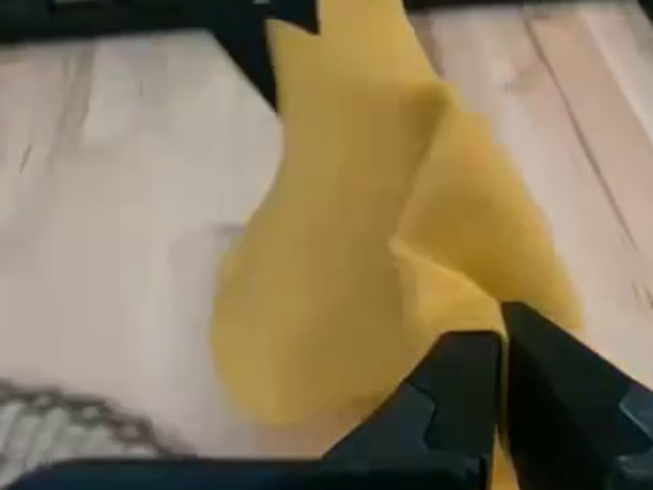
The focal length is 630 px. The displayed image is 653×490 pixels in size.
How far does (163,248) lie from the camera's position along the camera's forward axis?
0.358 meters

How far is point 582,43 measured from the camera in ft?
1.419

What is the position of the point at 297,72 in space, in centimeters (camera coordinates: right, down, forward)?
(-0.6, -3.8, 13.9)

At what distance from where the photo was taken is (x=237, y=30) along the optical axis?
0.457ft

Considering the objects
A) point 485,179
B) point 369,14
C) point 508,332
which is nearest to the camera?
point 508,332

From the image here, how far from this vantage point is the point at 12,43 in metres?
0.451

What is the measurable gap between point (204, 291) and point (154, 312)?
0.026 meters

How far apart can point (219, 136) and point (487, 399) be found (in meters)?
0.351

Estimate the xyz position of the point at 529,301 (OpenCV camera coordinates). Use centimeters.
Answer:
(3.9, 1.1, 11.6)

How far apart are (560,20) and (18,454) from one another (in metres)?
0.429

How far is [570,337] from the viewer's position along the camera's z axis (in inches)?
3.32

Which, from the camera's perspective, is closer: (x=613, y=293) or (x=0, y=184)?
(x=613, y=293)

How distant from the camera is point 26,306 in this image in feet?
1.131

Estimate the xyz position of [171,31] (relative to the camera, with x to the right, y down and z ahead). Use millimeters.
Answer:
(-106, -149, 455)

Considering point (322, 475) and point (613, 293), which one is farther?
point (613, 293)

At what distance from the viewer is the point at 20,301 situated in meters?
0.346

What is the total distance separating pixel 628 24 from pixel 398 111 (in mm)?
412

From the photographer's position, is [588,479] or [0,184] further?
[0,184]

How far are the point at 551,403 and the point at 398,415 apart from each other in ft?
0.063

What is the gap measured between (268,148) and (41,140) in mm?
134

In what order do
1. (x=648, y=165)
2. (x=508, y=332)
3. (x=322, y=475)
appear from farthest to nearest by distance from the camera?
(x=648, y=165)
(x=508, y=332)
(x=322, y=475)

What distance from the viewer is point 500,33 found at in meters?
0.441

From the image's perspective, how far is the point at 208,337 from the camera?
328mm
